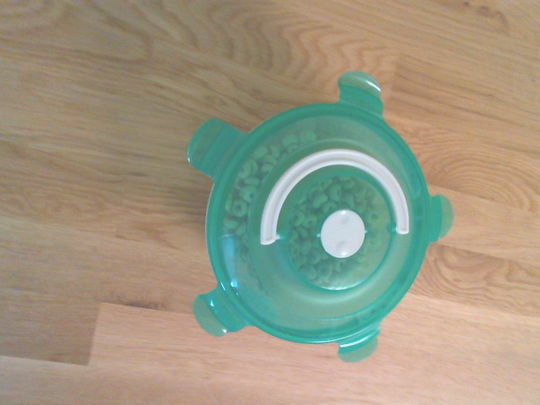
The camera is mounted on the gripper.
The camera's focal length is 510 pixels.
Q: the depth at pixel (25, 248)? Report lengths in centimetres.
A: approx. 37.6 cm
Q: What is the distance between the camera and pixel (272, 47)? Report lengths in centimetres.
A: approx. 40.9 cm
Q: Compute the depth of pixel (56, 212) in camera coordinates. Report lengths in centimetres.
A: approx. 37.9 cm
Q: If I'm looking through this camera, how far away is pixel (357, 138)? Report lengths in centimetres.
A: approx. 32.6 cm
Q: Please report the distance between the lens and pixel (391, 110). Report lengths in centimetres.
A: approx. 44.5 cm
Q: distance from camera to pixel (316, 222)? Report lengths in centimetres.
A: approx. 31.7 cm
Q: Work out how far pixel (353, 315) is from the camera's viewpoint. Report lengths in centimetres.
A: approx. 34.5 cm
